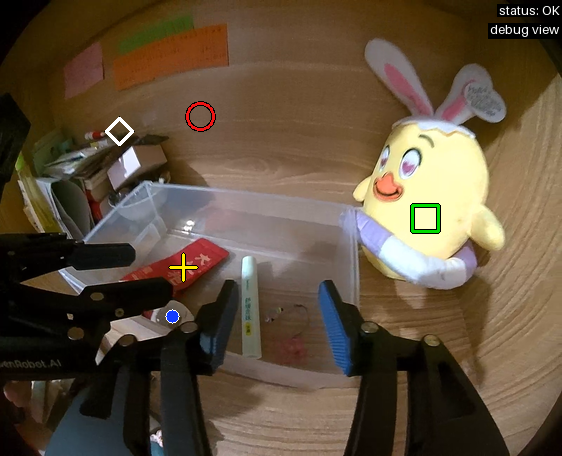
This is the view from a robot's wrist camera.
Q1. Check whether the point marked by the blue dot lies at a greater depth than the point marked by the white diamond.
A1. No.

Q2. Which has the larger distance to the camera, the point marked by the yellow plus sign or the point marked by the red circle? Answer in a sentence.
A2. For the point marked by the yellow plus sign versus the point marked by the red circle, the deeper object is the point marked by the red circle.

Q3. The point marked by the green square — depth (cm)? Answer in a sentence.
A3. The point marked by the green square is at a depth of 14.8 cm.

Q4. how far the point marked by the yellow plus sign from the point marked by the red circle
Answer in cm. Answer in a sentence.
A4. As the crow flies, the point marked by the yellow plus sign to the point marked by the red circle is 20.6 cm.

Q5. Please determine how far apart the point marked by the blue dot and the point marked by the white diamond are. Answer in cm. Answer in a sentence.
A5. Going straight from the point marked by the blue dot to the point marked by the white diamond covers 33.0 cm.

